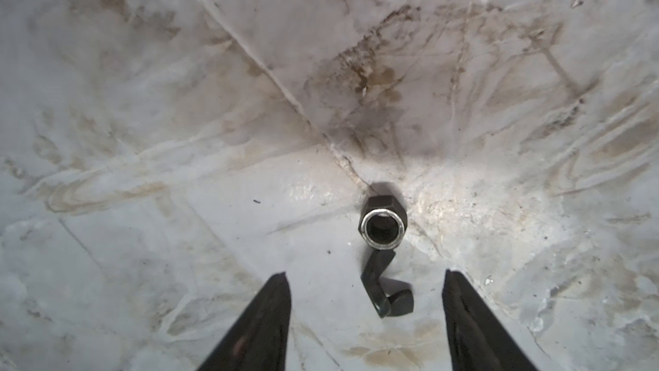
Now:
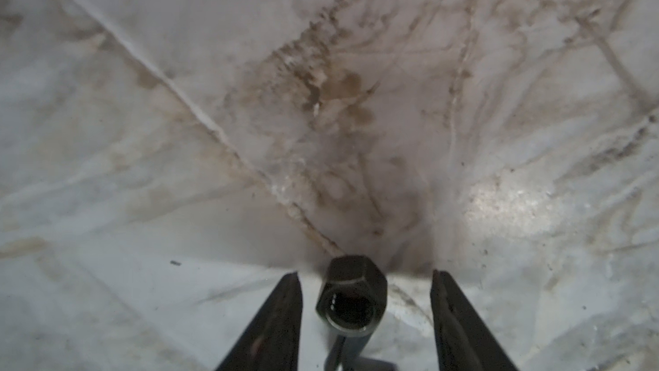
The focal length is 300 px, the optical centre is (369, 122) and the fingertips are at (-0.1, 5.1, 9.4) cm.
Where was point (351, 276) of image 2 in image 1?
[382, 207]
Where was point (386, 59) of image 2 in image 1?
[411, 59]
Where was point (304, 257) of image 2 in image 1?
[348, 197]
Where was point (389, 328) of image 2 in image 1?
[407, 254]
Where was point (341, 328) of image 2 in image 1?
[375, 244]
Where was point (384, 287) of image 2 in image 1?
[405, 217]
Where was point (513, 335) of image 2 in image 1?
[496, 259]
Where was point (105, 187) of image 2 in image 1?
[215, 144]
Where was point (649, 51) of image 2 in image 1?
[576, 57]
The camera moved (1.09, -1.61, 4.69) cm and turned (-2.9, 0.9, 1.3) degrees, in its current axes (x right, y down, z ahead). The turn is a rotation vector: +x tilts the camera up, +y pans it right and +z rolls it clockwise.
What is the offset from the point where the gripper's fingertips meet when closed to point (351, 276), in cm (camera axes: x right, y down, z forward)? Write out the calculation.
Same point in image 1: (382, 207)
Lens distortion: small
With the camera's turn undone = (382, 207) rotated by (2.9, -0.9, -1.3) degrees = (379, 191)
Parallax in y = 191 - 276 = -85 px
Pixels from centre = 191 - 122 = 69 px
Depth = (focal length * move down - pixels from centre * move ahead) / parallax = (300 * (-1.61) - 69 * 4.69) / (-85) = (-483 - 323.61) / (-85) = -806.61 / (-85) = 9.5 cm
Right of the camera: about -0.6 cm
Down from the camera: about 4.5 cm
Offset = (right, down, depth) - fingertips = (-0.6, 4.5, 9.5) - (-0.1, 5.1, 9.4) = (-0.5, -0.6, 0.1) cm
Would closing now pinch that exact spot? yes
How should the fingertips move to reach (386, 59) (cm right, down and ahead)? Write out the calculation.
Same point in image 1: (411, 59)
Lens distortion: small
With the camera's turn undone = (411, 59) rotated by (2.9, -0.9, -1.3) degrees = (405, 42)
Parallax in x = 405 - 386 = 19 px
Pixels from centre = 405 - 369 = 36 px
Depth = (focal length * move right - pixels from centre * move ahead) / parallax = (300 * 1.09 - 36 * 4.69) / 19 = (327 - 168.84) / 19 = 158.16 / 19 = 8.3 cm
Right of the camera = (x - centre x) * depth / focal length = (386 - 369) * 8.3 / 300 = 0.5 cm
Down from the camera = (y - centre y) * depth / focal length = (59 - 122) * 8.3 / 300 = -1.7 cm
Offset = (right, down, depth) - fingertips = (0.5, -1.7, 8.3) - (-0.1, 5.1, 9.4) = (0.6, -6.8, -1.1) cm
Would closing now pinch that exact spot? no
